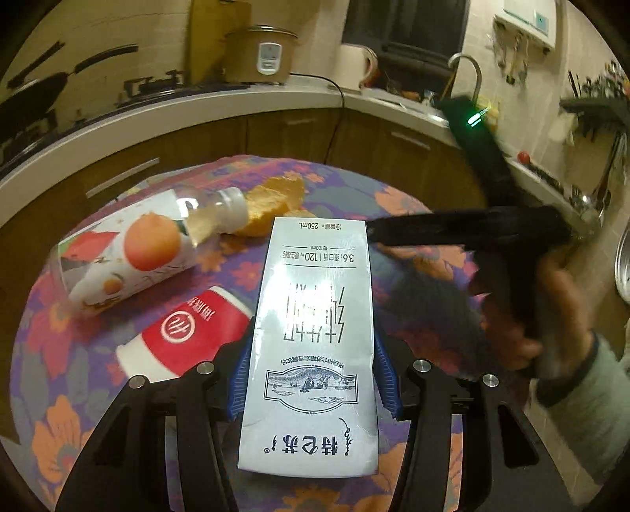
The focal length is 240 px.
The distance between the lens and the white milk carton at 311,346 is 0.10 metres.
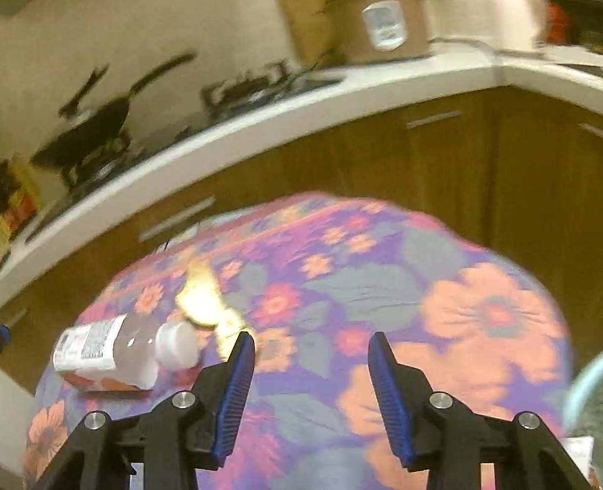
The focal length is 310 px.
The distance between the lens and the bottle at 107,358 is 0.21 metres.
